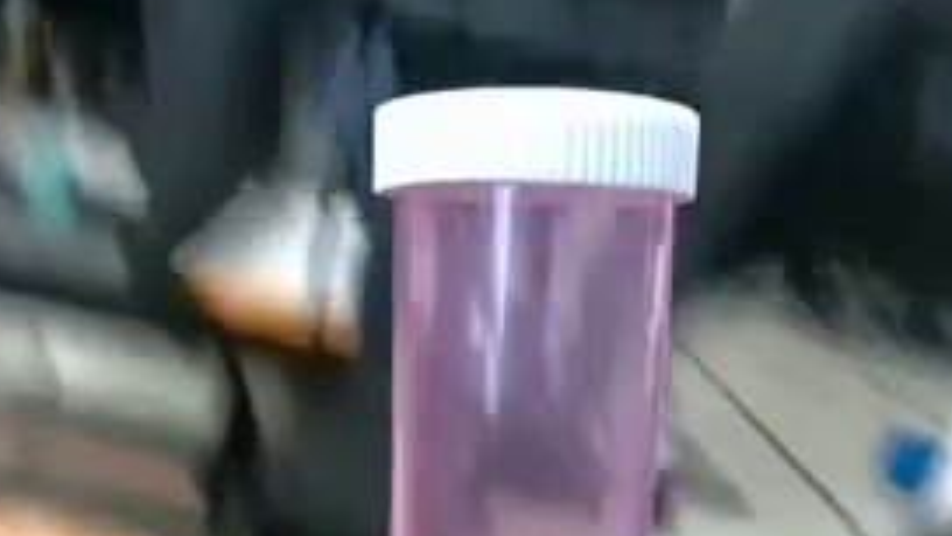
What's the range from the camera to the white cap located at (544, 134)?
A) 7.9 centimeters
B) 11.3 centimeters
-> A) 7.9 centimeters
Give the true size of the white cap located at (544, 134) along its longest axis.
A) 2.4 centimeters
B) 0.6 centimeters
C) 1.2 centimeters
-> A) 2.4 centimeters
